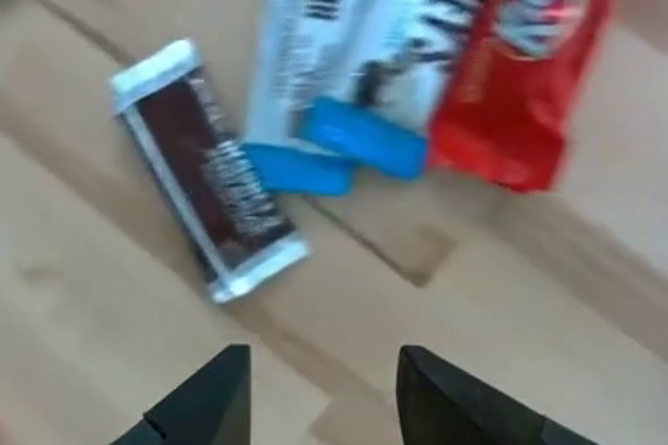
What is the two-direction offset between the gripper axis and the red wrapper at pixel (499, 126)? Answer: 0.045 m right, 0.042 m up
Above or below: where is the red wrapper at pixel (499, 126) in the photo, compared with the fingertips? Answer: above
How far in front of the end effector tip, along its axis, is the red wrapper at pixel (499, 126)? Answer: roughly 0.053 m
